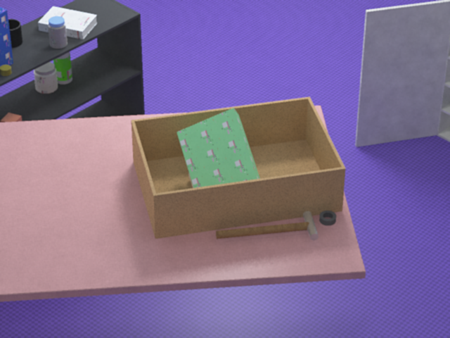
In terms of distance to the camera, between the spot at pixel (108, 74) and the hammer located at (273, 229) the larger belongs to the spot at pixel (108, 74).
Along the camera's viewing axis, the box located at (218, 151) is 4.03 meters out.
The camera sees the spot at pixel (150, 167) at a depth of 4.23 meters.
Comparing the spot at pixel (374, 100) and the spot at pixel (342, 202), the more distant object is the spot at pixel (374, 100).
The picture puts the spot at pixel (22, 285) at a depth of 3.78 meters.
The estimated distance from the hammer located at (273, 229) to the box located at (218, 151) is 0.31 meters.
